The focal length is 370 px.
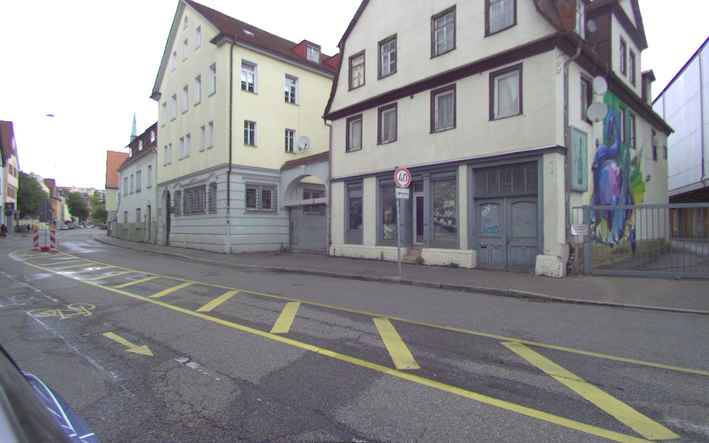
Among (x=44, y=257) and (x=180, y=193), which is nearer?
(x=44, y=257)

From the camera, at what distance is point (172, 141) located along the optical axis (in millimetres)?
24842

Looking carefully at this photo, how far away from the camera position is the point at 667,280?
959cm

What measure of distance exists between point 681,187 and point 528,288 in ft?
130

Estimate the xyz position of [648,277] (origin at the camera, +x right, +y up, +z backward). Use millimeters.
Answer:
(8229, -1528, -10107)

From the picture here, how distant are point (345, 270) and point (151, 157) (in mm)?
23388

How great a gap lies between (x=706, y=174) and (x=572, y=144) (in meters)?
30.4

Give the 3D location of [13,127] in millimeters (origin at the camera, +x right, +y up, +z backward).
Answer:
(-43779, 11783, -47995)

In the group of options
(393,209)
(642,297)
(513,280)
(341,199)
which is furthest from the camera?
(341,199)

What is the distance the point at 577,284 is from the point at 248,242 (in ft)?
49.9

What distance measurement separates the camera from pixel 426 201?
541 inches

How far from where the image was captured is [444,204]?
530 inches

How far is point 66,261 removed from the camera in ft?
53.2

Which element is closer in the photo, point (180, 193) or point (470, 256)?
point (470, 256)

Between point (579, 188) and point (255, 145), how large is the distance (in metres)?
15.3

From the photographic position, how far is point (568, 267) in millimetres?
10453

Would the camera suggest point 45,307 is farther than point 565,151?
No

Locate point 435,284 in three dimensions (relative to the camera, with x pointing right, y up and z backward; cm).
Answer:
(227, -165, -971)

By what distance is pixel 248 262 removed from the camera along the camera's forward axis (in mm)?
16091

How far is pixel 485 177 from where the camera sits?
13.3 metres

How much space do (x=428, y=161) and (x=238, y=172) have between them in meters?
10.5

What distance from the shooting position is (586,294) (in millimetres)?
8232

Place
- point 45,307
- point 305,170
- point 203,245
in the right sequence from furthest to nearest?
1. point 203,245
2. point 305,170
3. point 45,307
